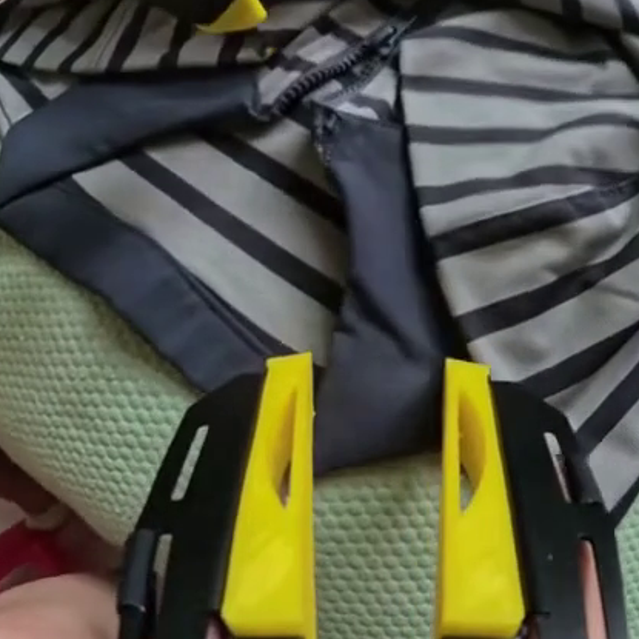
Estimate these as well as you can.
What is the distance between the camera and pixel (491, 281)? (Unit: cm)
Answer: 15.9cm
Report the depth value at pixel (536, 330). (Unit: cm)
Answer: 15.5cm
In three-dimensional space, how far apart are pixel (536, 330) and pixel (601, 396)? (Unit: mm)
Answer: 41mm
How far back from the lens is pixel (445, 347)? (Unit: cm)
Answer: 16.3cm
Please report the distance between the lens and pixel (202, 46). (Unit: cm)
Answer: 20.7cm
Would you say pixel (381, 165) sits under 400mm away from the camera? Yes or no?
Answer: yes
